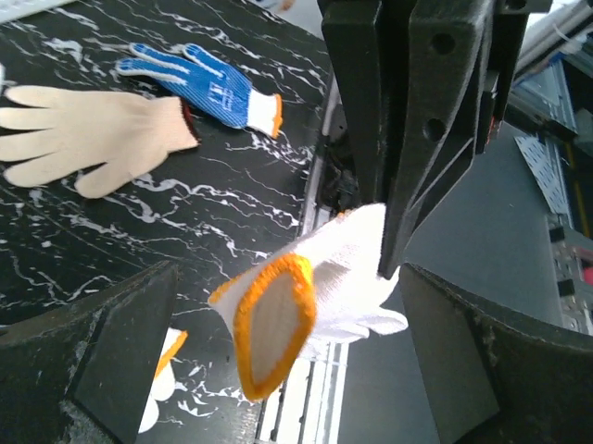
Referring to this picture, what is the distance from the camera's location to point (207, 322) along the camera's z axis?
392 millimetres

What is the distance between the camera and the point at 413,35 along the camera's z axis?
0.383 feet

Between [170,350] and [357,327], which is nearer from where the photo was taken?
[357,327]

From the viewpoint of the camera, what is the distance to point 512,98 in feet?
2.565

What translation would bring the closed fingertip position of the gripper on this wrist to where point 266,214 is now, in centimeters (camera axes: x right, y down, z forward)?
(-2.9, -3.3, 32.4)

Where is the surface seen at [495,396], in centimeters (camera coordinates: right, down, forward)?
(4.6, 3.8, 8.0)

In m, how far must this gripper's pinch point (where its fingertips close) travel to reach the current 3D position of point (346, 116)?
0.070

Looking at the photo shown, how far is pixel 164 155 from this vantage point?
0.439 meters

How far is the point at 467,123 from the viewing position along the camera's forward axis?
0.530 ft

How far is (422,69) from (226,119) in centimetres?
39.4

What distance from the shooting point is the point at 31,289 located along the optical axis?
340 mm

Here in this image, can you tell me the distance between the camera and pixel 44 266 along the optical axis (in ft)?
1.150

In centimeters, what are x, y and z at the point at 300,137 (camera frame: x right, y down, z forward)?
(1.7, -13.2, 54.7)

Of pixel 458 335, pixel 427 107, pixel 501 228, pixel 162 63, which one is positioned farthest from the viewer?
pixel 501 228

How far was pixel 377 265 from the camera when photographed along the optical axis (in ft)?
0.581

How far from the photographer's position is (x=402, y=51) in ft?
0.448

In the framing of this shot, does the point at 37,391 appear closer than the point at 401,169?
Yes

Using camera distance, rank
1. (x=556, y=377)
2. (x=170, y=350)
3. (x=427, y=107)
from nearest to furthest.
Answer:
(x=556, y=377) < (x=427, y=107) < (x=170, y=350)

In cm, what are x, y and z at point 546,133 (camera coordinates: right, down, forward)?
(60.3, -21.6, 84.2)

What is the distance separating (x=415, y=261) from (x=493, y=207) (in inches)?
9.56

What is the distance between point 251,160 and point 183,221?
131 mm

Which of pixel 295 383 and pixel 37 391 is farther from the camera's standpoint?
pixel 295 383

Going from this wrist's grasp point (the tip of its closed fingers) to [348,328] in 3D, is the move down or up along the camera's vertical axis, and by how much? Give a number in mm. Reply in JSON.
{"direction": "down", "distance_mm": 36}

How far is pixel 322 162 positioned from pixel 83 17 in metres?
0.375

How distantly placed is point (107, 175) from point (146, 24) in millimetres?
254

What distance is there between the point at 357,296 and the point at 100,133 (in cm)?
37.6

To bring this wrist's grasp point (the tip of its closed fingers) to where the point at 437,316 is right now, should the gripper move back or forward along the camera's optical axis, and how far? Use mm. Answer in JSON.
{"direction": "back", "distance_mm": 38}
